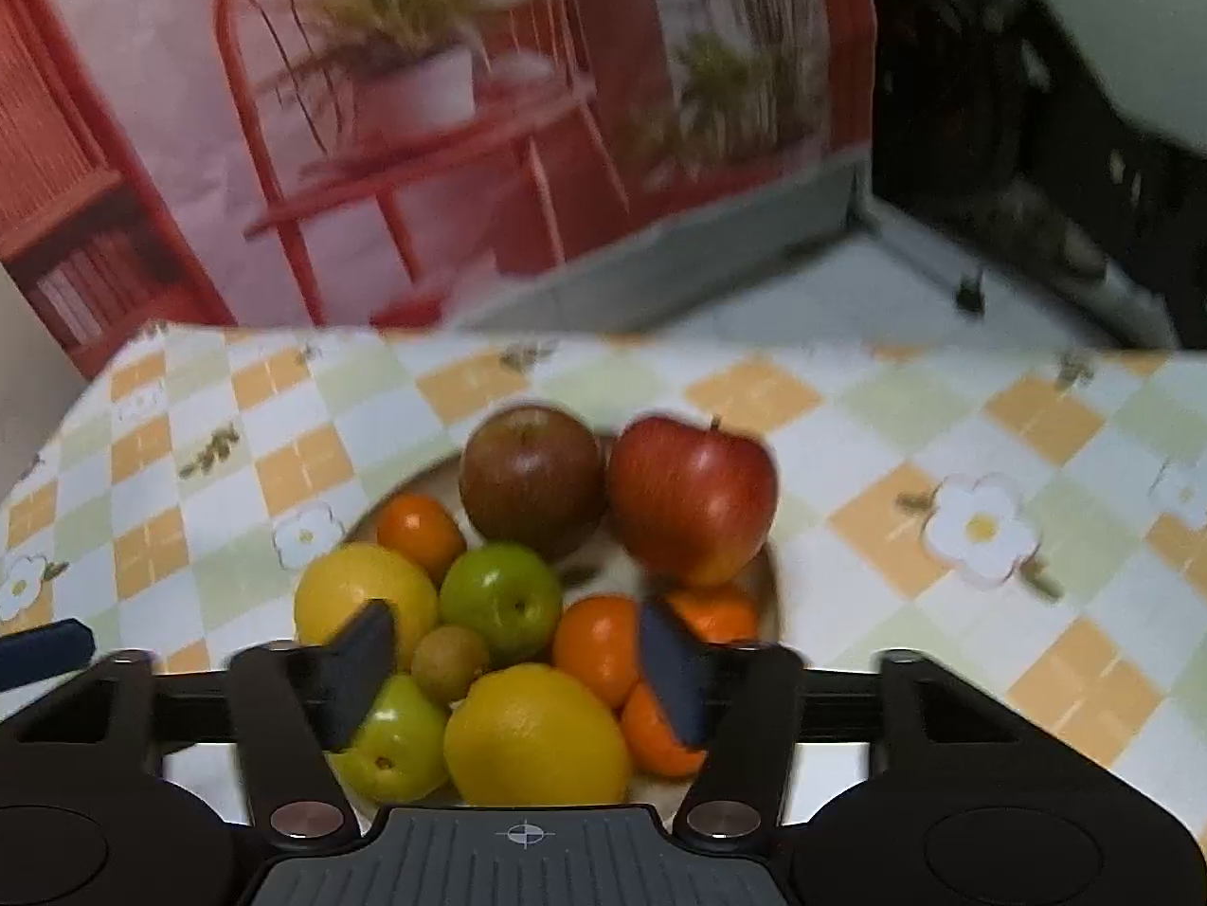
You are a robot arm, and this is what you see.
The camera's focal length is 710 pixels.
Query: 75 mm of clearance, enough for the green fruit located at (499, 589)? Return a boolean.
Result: True
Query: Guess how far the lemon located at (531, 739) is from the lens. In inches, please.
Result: Roughly 7.9 in.
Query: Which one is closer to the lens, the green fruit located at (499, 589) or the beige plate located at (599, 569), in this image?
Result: Closer: the green fruit
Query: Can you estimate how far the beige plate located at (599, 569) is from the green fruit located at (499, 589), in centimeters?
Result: Estimated: 5.9 cm.
